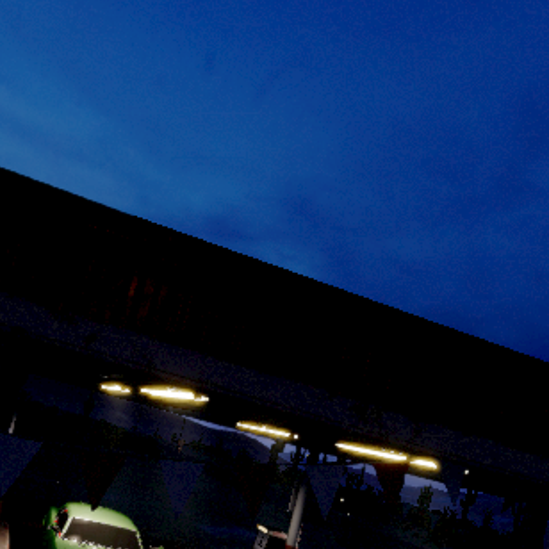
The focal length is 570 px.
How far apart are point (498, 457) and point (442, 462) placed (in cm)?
34

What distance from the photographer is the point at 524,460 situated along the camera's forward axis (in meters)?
4.08

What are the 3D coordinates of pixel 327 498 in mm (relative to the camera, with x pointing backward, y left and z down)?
(-3728, -355, 1481)

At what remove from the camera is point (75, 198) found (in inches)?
118

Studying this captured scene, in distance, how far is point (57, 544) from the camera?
947 cm

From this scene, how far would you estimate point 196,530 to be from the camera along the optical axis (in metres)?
20.3

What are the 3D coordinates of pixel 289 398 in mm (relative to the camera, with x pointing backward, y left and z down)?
(-3420, -90, 742)

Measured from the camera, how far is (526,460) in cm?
408

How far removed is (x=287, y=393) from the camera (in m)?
3.42

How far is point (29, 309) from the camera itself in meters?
2.87

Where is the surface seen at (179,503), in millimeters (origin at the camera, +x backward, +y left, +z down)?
(-3326, 574, 1410)

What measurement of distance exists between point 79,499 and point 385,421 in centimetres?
1927

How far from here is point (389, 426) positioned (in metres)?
3.68

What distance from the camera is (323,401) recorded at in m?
3.51
